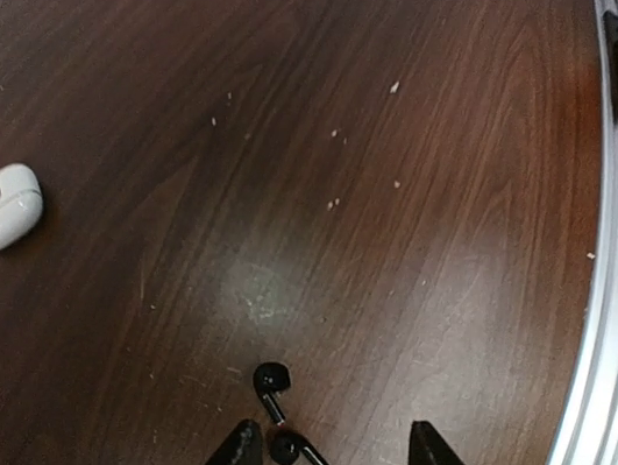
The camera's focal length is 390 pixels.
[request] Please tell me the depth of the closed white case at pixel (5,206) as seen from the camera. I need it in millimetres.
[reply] 180
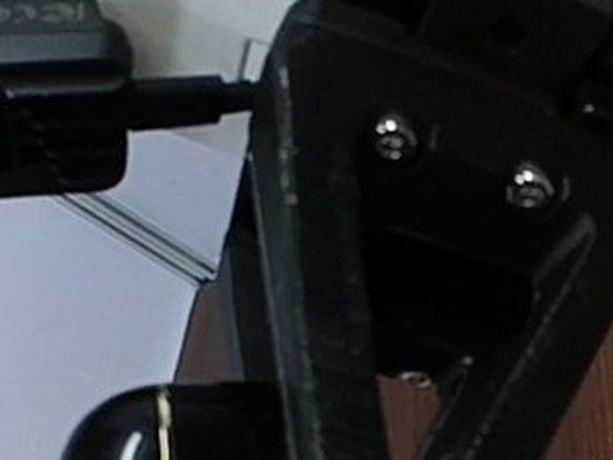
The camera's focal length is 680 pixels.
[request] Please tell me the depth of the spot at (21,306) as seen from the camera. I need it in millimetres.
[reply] 728
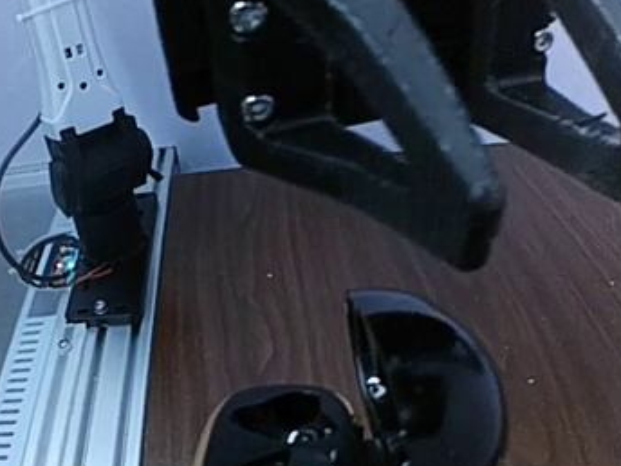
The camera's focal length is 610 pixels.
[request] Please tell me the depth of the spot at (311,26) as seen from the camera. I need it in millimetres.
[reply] 92
